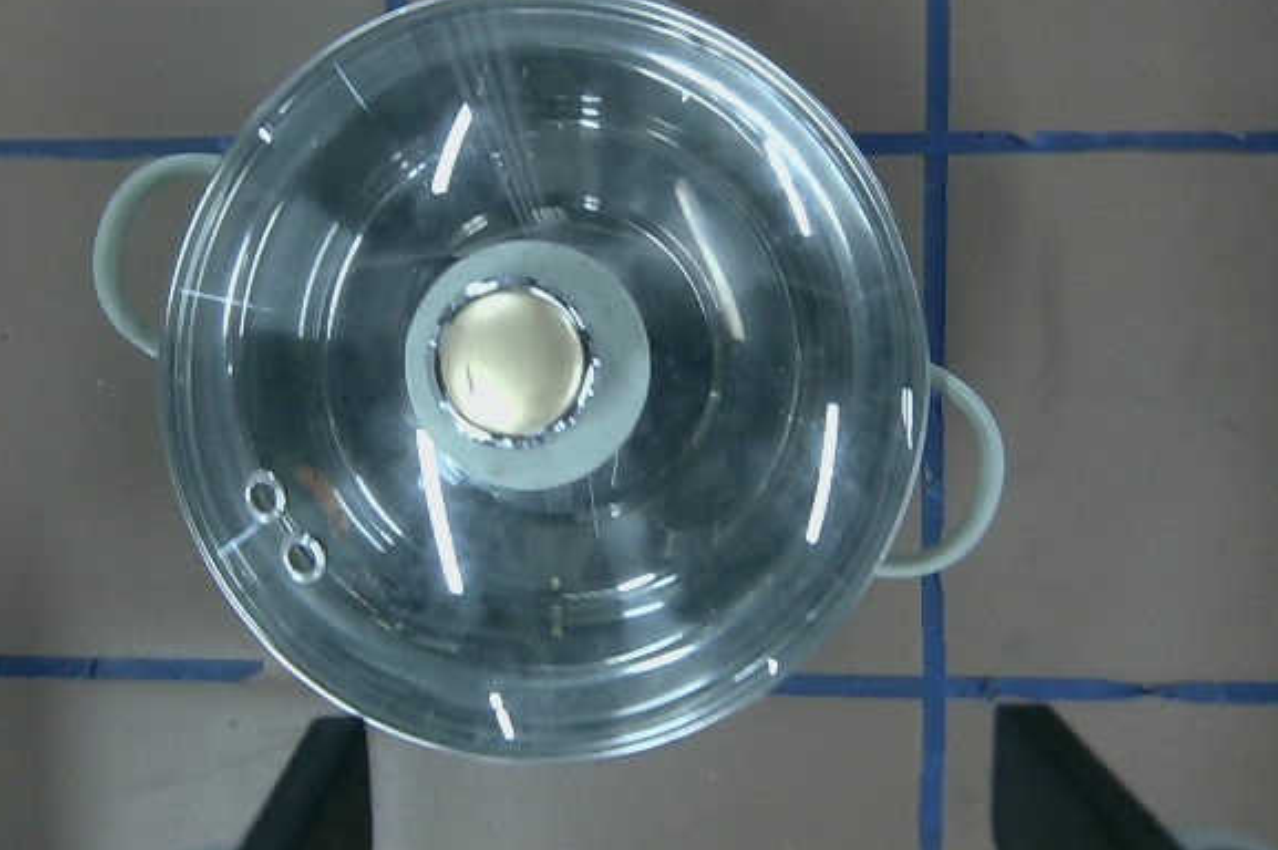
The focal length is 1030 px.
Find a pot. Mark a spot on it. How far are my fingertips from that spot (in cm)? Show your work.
Where the fingertips would meet: at (673, 731), depth ≈ 16.0 cm
Pot: at (537, 344), depth ≈ 26.0 cm
Ahead = object depth - fingertip depth = 26.0 - 16.0 = 10.0 cm
Right of the fingertips ≈ -2.7 cm
Down from the fingertips ≈ -6.2 cm
Distance = sqrt(ahead^2 + right^2 + down^2) = sqrt(10.0^2 + (-2.7)^2 + (-6.2)^2) = 12.1 cm
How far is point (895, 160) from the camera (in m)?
0.453
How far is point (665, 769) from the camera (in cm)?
45.9
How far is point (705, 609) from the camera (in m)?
0.338
